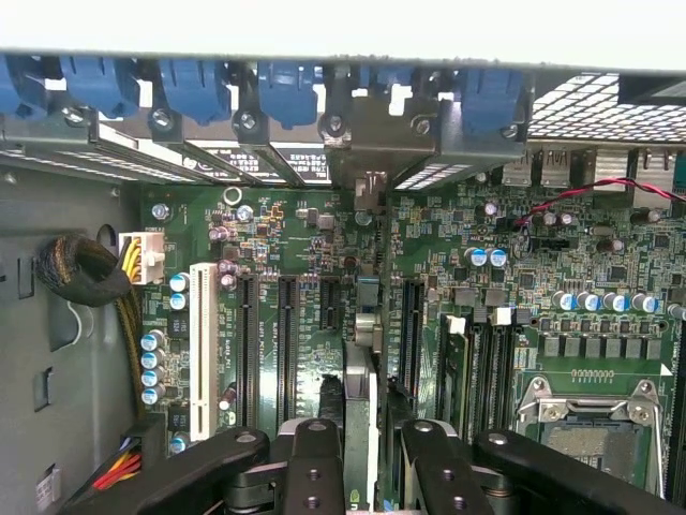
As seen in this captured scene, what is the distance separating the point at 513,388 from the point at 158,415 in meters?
0.181

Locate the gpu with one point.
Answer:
[363,402]

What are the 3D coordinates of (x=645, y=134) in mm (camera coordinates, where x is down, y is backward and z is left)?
(-49, -159, -115)

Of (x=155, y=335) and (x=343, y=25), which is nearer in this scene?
(x=343, y=25)

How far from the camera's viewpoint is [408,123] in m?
0.099

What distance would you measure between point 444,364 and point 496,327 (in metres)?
0.032

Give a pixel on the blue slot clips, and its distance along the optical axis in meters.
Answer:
(289, 92), 0.086 meters

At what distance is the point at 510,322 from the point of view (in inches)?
7.70

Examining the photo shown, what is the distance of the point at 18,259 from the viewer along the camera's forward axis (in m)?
0.140

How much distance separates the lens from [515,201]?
0.678 ft

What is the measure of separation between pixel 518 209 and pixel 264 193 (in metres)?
0.125

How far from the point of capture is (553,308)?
21.2 cm

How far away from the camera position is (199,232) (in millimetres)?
208

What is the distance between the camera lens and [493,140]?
0.320 feet

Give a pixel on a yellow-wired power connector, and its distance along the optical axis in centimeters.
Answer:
[143,258], 18.6 centimeters

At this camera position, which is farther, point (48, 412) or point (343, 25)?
point (48, 412)

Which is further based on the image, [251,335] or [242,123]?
[251,335]

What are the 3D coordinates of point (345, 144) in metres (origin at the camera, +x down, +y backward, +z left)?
(-0.028, -0.100, -0.001)

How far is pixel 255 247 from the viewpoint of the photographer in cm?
20.9

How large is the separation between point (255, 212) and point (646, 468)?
0.790ft

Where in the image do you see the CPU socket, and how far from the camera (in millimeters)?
[588, 435], 216 millimeters

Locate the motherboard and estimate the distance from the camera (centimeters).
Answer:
[322,247], 20.9 centimeters
